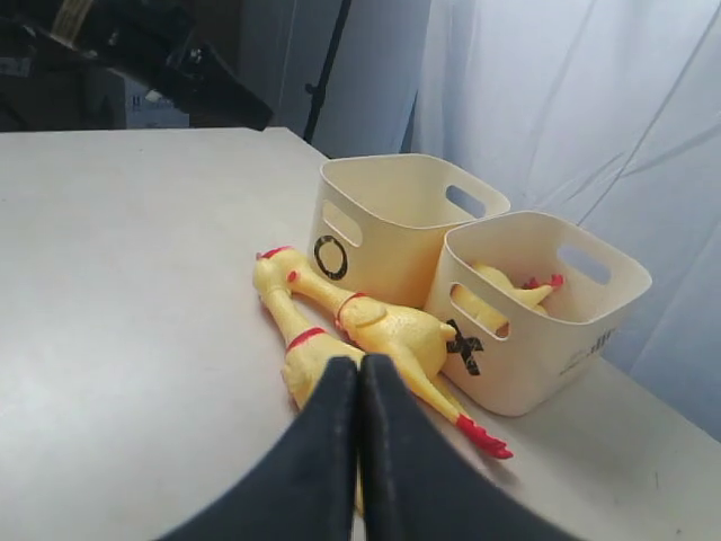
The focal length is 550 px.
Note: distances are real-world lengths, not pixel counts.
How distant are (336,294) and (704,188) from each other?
501 millimetres

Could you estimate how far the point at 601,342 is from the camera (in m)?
0.625

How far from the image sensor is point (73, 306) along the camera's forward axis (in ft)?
1.909

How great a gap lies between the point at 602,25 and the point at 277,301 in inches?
23.94

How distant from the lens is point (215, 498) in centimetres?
43.7

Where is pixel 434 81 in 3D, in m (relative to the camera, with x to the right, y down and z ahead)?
(0.154, -0.336, 1.135)

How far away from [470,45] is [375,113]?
1.481 feet

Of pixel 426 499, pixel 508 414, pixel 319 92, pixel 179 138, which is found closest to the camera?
pixel 426 499

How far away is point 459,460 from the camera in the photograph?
0.077 m

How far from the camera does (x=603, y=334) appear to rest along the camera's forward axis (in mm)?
605

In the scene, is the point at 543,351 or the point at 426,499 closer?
the point at 426,499

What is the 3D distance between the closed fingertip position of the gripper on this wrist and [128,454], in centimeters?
40.5

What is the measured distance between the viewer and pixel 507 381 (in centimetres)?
56.5

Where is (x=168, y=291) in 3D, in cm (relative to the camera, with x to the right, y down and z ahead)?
(-21.8, 5.1, 63.9)

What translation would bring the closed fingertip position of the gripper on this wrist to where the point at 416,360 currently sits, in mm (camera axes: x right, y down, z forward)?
(55, 78, 424)

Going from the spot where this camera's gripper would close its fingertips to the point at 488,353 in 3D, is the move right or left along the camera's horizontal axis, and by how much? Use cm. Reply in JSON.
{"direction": "right", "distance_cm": 13.0}

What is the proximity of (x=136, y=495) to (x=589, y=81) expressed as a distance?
781 mm

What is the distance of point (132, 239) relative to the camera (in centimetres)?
70.8

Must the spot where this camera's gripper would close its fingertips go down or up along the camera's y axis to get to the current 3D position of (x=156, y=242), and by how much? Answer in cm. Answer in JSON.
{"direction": "up", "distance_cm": 3.8}

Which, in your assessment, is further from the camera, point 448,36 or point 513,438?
point 448,36

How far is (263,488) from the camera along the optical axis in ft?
0.229

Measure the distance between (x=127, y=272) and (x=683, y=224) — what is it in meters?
0.718

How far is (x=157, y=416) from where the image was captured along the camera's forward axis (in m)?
0.490

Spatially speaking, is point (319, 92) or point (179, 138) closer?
point (179, 138)

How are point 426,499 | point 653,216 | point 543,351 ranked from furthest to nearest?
point 653,216 > point 543,351 > point 426,499

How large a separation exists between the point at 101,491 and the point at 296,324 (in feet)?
0.741

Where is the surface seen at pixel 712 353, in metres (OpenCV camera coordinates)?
(0.474, 0.143, 0.751)
